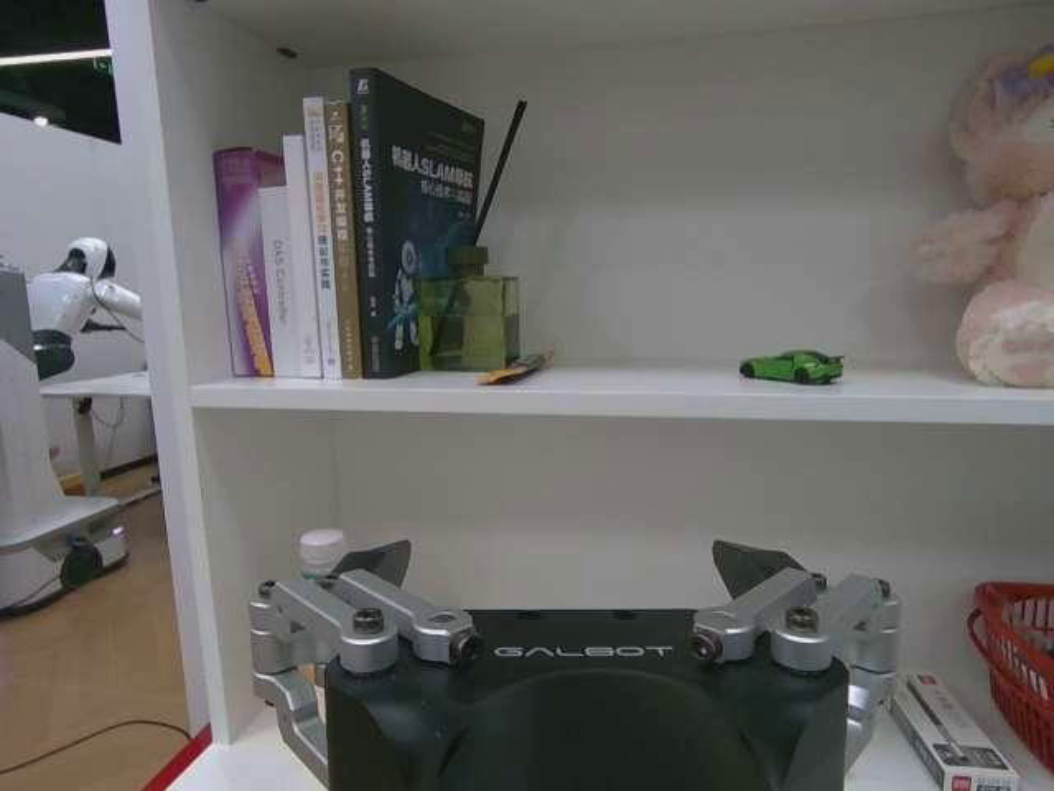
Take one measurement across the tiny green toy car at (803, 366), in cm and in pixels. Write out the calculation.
Actual size ≈ 7.9 cm
Opposite edges: (740, 366), (842, 366)
Size in the image = 842 - 740 = 102 px
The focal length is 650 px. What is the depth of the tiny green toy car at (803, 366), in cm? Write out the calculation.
Distance = focal length × actual size / size in the image = 650 × 7.9 / 102 = 50.3 cm
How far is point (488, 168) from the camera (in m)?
0.70
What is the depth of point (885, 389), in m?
0.48
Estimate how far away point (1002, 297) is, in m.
0.48
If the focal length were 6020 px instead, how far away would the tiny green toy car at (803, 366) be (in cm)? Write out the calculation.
Distance = focal length × actual size / size in the image = 6020 × 7.9 / 102 = 466.3 cm
